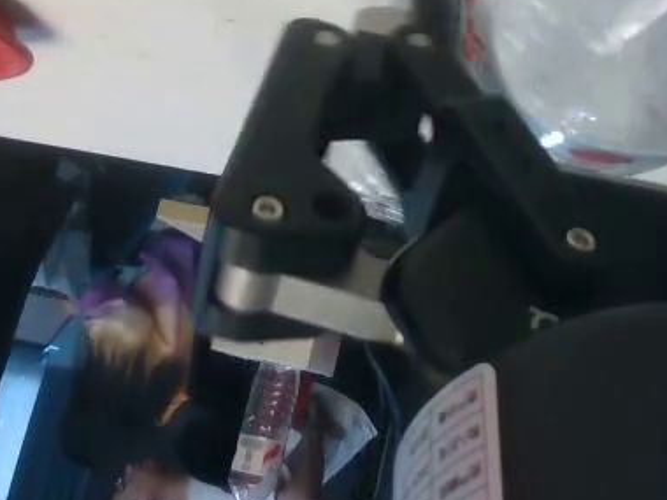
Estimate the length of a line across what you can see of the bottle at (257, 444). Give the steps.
Real size ≈ 6.4 cm
Edge pixels: (239, 440), (283, 451)
Size in the image = √((283 - 239)² + (451 - 440)²) = 45 px
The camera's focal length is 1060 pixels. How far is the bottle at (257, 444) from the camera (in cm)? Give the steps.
Depth = focal length × real size / size in the image = 1060 × 6.4 / 45 = 150.8 cm
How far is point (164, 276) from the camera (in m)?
2.840
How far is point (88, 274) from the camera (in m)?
2.150
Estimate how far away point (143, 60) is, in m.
0.458
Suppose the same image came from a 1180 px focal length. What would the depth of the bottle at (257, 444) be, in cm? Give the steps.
Depth = focal length × real size / size in the image = 1180 × 6.4 / 45 = 167.8 cm
